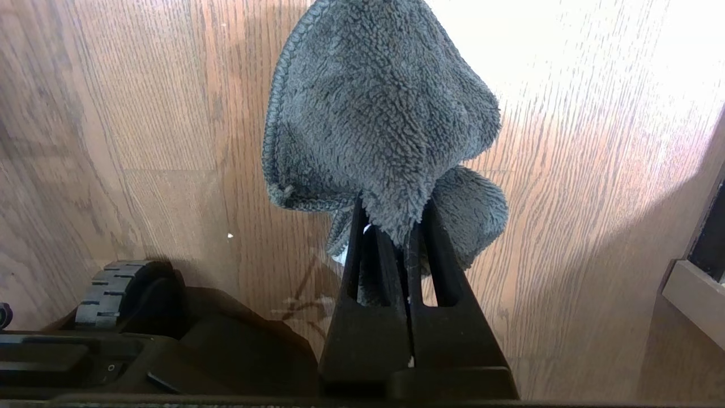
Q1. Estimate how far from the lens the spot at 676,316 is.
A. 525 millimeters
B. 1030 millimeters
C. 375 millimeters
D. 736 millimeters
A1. A

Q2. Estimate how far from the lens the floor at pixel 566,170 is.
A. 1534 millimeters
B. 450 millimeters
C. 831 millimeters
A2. B

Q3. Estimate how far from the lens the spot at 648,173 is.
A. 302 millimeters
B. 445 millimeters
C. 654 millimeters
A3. B

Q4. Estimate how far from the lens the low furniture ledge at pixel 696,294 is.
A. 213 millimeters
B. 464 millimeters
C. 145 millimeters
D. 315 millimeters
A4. B

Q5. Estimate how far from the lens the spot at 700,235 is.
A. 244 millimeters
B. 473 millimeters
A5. B

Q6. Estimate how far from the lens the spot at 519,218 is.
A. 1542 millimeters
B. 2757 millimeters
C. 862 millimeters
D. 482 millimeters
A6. D

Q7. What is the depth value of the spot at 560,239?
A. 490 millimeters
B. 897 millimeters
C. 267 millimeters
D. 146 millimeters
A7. A

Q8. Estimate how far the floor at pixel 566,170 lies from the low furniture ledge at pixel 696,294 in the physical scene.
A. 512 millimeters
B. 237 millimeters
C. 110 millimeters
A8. B

